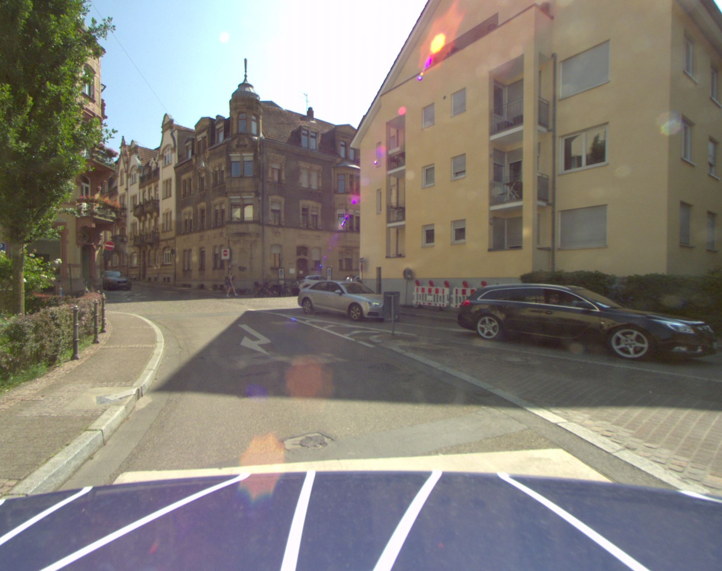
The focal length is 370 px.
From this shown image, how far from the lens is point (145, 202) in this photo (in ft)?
131

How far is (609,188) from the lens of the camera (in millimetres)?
13808

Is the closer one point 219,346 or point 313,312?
point 219,346

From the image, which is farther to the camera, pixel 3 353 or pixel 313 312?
pixel 313 312

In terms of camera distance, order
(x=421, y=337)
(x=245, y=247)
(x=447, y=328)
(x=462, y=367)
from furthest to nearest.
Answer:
(x=245, y=247) > (x=447, y=328) > (x=421, y=337) > (x=462, y=367)

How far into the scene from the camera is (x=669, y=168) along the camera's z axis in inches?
500

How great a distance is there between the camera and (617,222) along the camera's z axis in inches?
537

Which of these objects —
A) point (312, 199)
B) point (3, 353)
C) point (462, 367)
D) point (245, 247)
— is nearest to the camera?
point (3, 353)

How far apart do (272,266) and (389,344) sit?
872 inches

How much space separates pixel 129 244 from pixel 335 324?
135 ft

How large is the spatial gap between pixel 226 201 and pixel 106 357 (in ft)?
80.2

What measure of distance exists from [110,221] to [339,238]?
18.1 meters

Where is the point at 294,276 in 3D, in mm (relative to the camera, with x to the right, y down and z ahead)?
(-5808, -752, 30526)

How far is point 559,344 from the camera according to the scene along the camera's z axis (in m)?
8.73

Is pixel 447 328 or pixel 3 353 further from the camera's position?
pixel 447 328

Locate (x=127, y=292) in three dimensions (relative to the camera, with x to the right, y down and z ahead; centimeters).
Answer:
(-1779, 55, 2592)

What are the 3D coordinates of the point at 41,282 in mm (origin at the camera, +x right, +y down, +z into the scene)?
(-8487, -84, 8759)

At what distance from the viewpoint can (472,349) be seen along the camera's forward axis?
9083 millimetres

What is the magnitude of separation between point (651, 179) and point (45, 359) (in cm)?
1635

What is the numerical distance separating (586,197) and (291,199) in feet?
70.1

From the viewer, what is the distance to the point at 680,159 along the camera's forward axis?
1337cm

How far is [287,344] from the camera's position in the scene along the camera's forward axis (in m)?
9.01

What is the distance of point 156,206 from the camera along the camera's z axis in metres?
36.7
